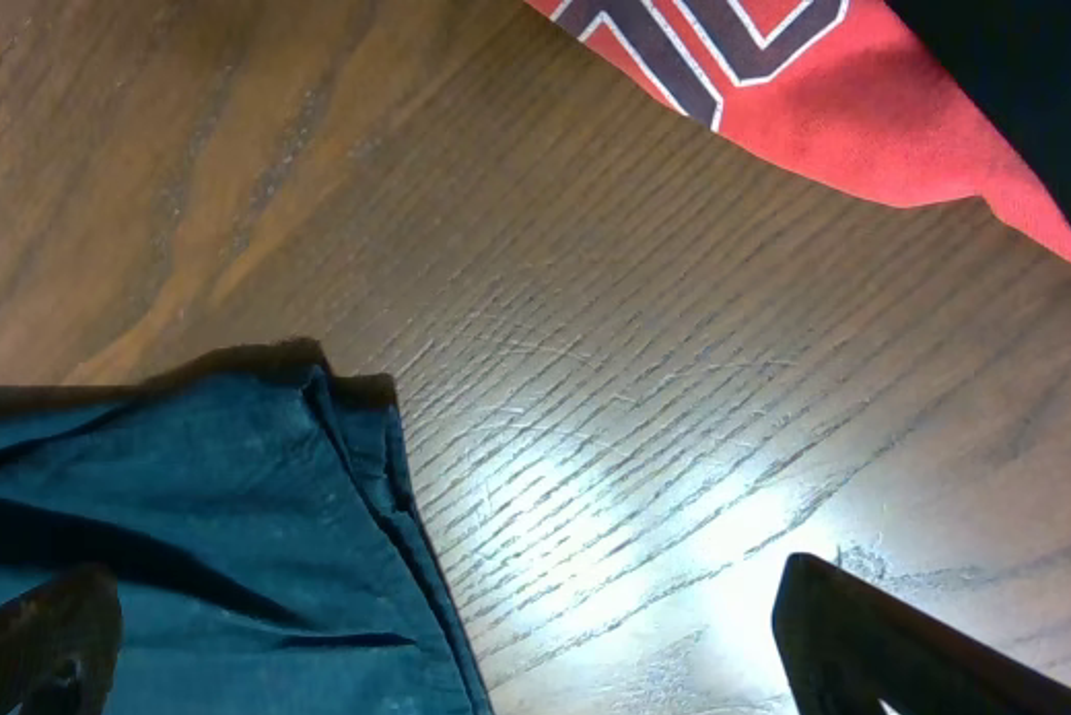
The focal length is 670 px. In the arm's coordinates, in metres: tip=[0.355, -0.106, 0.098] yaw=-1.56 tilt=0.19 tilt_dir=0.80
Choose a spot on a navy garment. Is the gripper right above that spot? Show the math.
Navy garment: at (225, 485)
Going straight down, the gripper lands at: (493, 378)
Offset right in the image ≈ -0.088 m
Offset up in the image ≈ -0.041 m
Image right, in the arm's axes = (cos(yaw), sin(yaw)) = (cos(-1.56), sin(-1.56)) = (0.011, -1.000)
Image up, in the arm's axes = (-sin(yaw), cos(yaw)) = (1.000, 0.011)
Move = offset right * image right + offset up * image up = -0.088 * (0.011, -1.000) + (-0.041) * (1.000, 0.011) = (-0.042, 0.088) m
Goal = tip + move = (0.355, -0.106) + (-0.042, 0.088) = (0.313, -0.018) m
Distance to move = sqrt((-0.042)^2 + 0.088^2) = 0.098 m
Lined up (within 0.02 m)? 0.098 >= 0.02, so no
